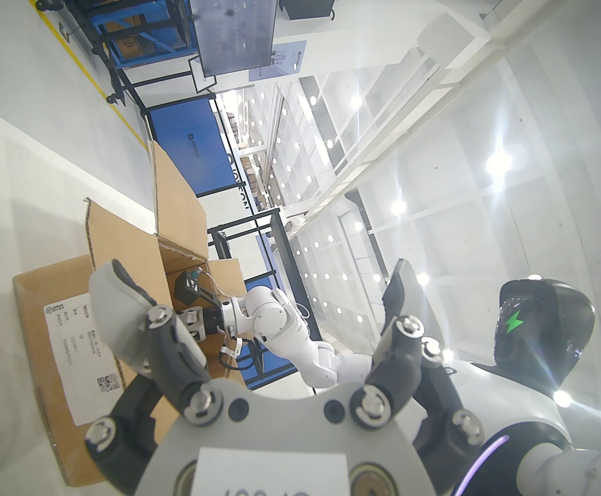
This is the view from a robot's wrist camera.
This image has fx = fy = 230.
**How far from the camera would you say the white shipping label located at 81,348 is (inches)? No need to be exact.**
The camera is 8 in from the white shipping label located at 81,348.

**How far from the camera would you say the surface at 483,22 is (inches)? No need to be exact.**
The camera is 105 in from the surface at 483,22.

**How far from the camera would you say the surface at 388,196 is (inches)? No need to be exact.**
The camera is 221 in from the surface at 388,196.

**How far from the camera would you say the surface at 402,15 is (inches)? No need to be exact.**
The camera is 113 in from the surface at 402,15.

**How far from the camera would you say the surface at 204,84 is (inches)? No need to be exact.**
The camera is 105 in from the surface at 204,84.

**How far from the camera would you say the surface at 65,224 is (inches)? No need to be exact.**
The camera is 13 in from the surface at 65,224.

